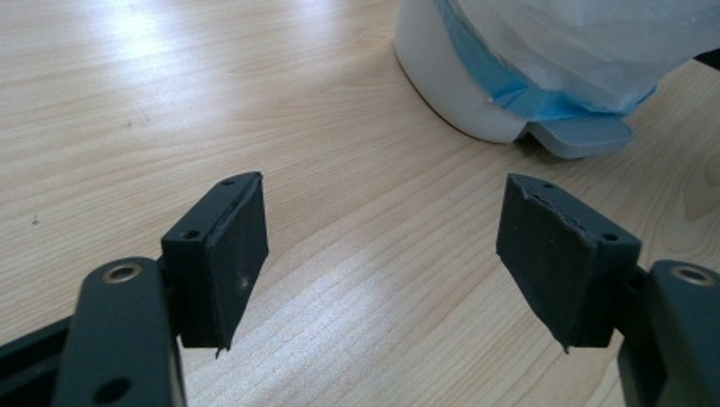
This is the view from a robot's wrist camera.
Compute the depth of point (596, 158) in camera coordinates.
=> About 27.8 centimeters from the camera.
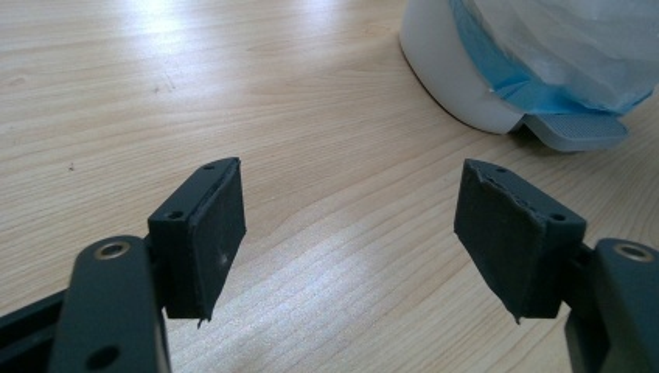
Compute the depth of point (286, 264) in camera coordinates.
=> About 16.8 centimeters from the camera.
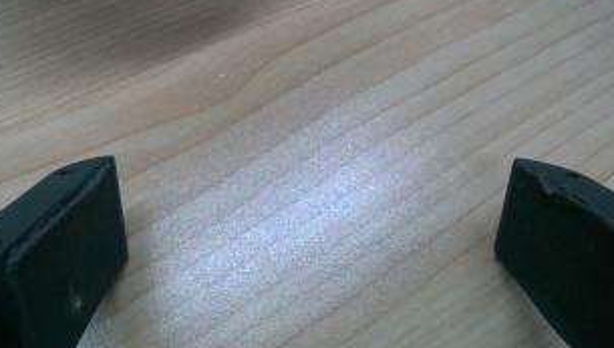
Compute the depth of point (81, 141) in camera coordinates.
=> About 10.8 centimeters from the camera.
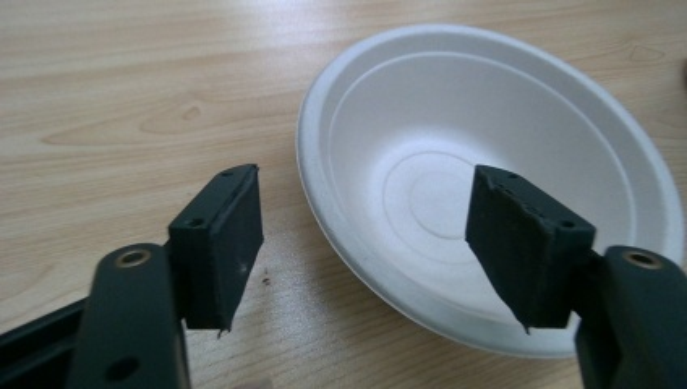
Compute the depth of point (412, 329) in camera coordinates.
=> About 13.3 centimeters from the camera.
